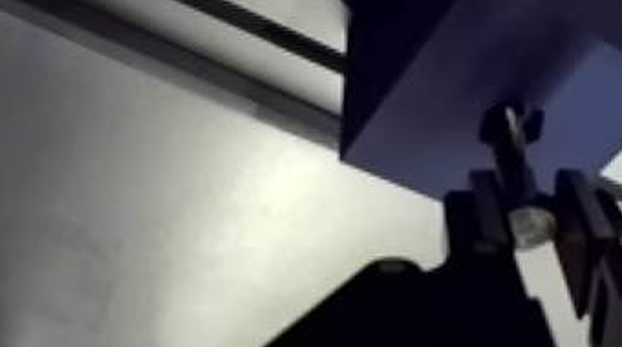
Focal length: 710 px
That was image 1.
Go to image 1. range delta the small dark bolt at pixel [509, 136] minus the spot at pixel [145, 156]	-11.2 cm
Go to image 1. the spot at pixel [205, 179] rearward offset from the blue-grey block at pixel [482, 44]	12.6 cm
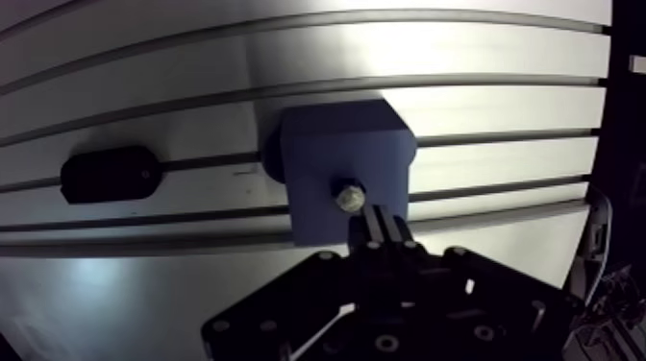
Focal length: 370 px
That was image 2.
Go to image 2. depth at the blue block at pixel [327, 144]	20.8 cm
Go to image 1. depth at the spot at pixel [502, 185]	16.5 cm
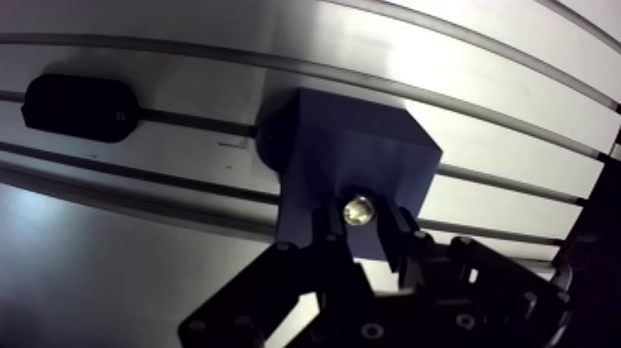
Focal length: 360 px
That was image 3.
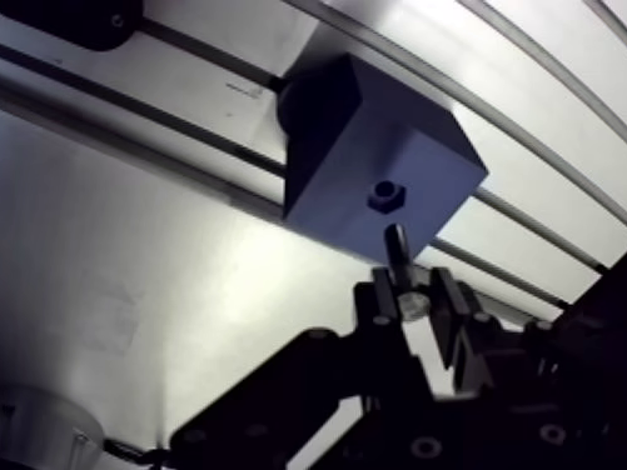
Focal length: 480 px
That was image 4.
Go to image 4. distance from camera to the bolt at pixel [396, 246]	19.2 cm
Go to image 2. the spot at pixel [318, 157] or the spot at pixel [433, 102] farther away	the spot at pixel [433, 102]
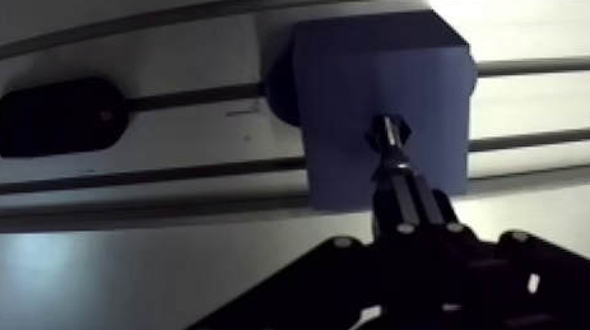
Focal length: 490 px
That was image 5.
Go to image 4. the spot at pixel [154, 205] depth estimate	29.9 cm
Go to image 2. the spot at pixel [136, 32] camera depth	23.6 cm
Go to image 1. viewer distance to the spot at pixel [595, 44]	17.4 cm
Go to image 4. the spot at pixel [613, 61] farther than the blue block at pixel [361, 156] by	3.5 cm
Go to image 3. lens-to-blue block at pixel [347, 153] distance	17.0 cm
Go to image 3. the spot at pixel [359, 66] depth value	21.7 cm
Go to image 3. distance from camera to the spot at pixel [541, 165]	24.9 cm
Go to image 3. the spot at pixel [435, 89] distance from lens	22.2 cm
